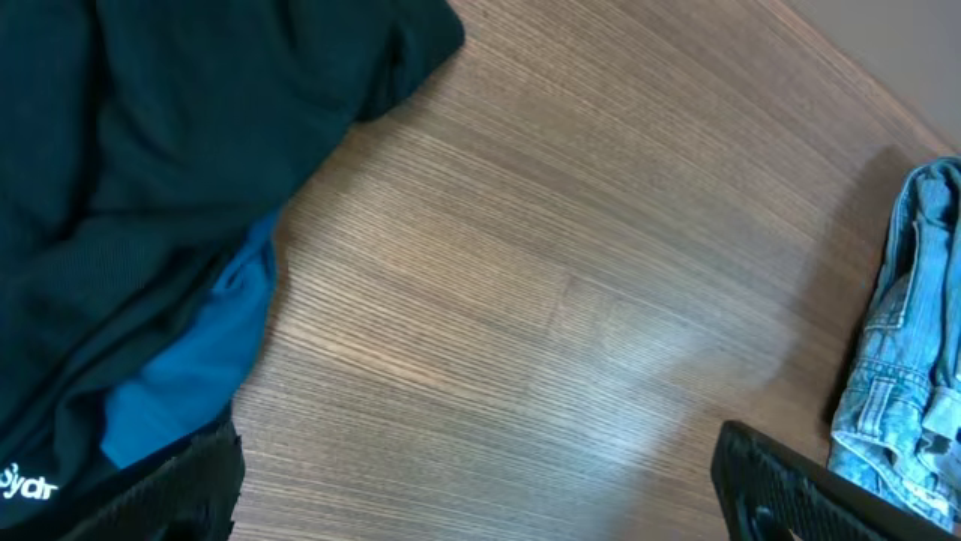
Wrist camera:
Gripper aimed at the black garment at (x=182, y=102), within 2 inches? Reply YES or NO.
NO
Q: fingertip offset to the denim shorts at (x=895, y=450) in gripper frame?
right 12.5 inches, then down 8.4 inches, then forward 8.0 inches
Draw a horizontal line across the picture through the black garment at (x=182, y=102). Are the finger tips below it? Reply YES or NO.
YES
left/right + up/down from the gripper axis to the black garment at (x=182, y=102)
left 4.4 inches, then up 2.0 inches
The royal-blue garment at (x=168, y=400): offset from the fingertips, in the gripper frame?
left 5.3 inches, then down 2.7 inches, then forward 3.6 inches
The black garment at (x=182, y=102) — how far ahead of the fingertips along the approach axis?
4.6 inches
